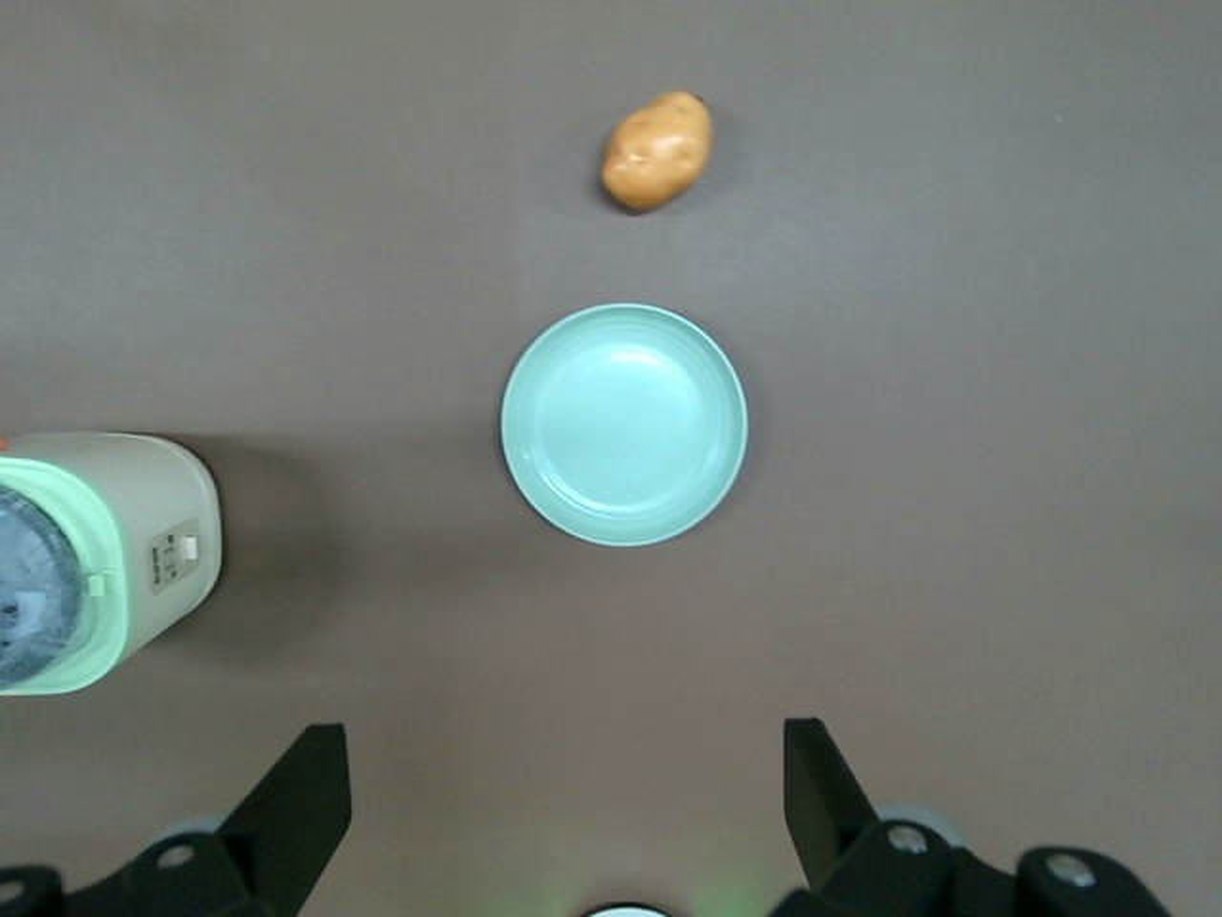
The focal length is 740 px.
Does the green plate seen at column 625, row 426 have a width larger than 10cm?
=> yes
How far apart, point to point, are the green plate seen at column 625, row 426 and the small switch panel seen at column 178, row 554, in cm? No need to be exact. Reply in plain English.
=> The small switch panel seen at column 178, row 554 lies at a distance from the green plate seen at column 625, row 426 of about 36cm.
Camera-to-small switch panel seen at column 178, row 554 range, in cm? No need to be exact. Reply in plain English.
=> The small switch panel seen at column 178, row 554 appears at a camera distance of 55cm.
